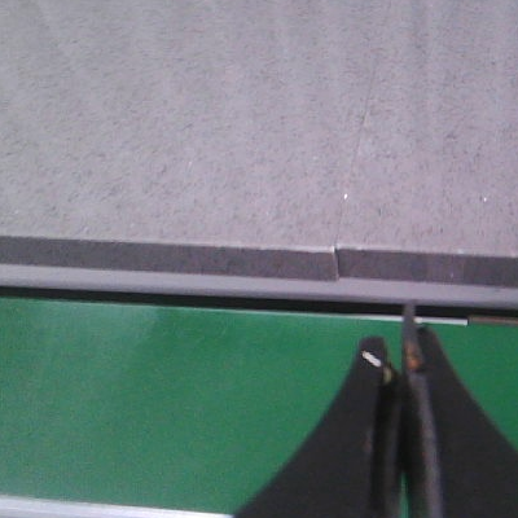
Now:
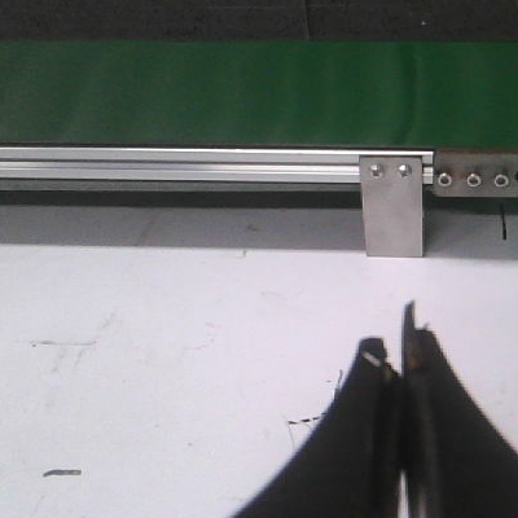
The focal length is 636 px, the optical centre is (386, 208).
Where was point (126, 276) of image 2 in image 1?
out of view
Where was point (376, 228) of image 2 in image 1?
out of view
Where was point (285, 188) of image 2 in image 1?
out of view
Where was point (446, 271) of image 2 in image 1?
out of view
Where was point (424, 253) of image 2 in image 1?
out of view
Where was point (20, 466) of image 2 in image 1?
out of view
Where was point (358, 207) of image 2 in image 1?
hidden
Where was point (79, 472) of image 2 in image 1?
out of view
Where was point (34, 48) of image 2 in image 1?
[76, 319]
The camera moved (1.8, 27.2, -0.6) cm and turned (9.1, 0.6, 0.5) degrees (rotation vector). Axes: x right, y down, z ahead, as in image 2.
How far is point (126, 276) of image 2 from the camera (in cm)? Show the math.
In image 1: out of view, so can't triangulate
Depth by eye ≈ 36.4 cm
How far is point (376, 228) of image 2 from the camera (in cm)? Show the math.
In image 1: out of view, so can't triangulate
Depth by eye ≈ 35.7 cm
